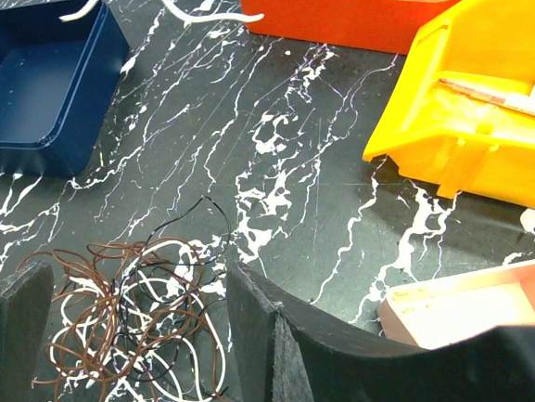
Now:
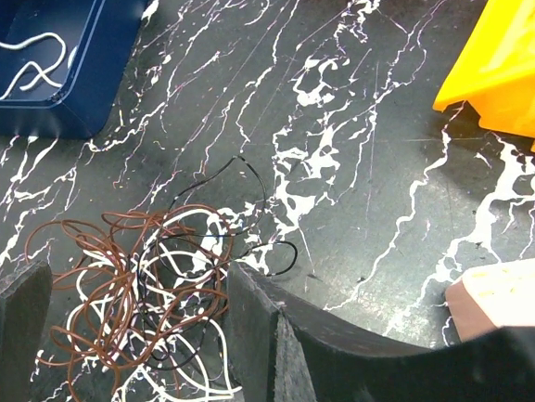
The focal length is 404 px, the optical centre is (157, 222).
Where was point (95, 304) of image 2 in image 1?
[77, 328]
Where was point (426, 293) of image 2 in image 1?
[363, 311]
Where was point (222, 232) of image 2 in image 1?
[192, 261]
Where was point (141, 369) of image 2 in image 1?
[123, 382]
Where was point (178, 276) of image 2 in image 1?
[154, 300]
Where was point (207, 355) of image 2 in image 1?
[180, 370]
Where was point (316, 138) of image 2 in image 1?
[272, 181]
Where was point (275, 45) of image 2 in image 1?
[237, 102]
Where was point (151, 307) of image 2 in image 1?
[130, 329]
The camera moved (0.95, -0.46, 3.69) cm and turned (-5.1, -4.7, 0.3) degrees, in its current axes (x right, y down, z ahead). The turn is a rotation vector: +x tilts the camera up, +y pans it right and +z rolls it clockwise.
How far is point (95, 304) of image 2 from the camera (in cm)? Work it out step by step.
Match in image 1: (77, 328)
Lens distortion: small
With the camera's turn undone = (77, 328) rotated by (5.1, 4.7, -0.3) degrees = (113, 290)
Parallax in x = 113 - 95 = 18 px
Pixels from centre = 113 - 157 = -44 px
Depth = (focal length * move right - pixels from centre * move ahead) / parallax = (404 * 0.95 - (-44) * 3.69) / 18 = (383.8 - (-162.36)) / 18 = 546.16 / 18 = 30.3 cm
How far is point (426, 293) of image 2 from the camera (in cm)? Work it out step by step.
Match in image 1: (363, 311)
Lens distortion: small
With the camera's turn undone = (363, 311) rotated by (5.1, 4.7, -0.3) degrees = (403, 276)
Parallax in x = 403 - 426 = -23 px
Pixels from centre = 403 - 157 = 246 px
Depth = (focal length * move right - pixels from centre * move ahead) / parallax = (404 * 0.95 - 246 * 3.69) / (-23) = (383.8 - 907.74) / (-23) = -523.94 / (-23) = 22.8 cm
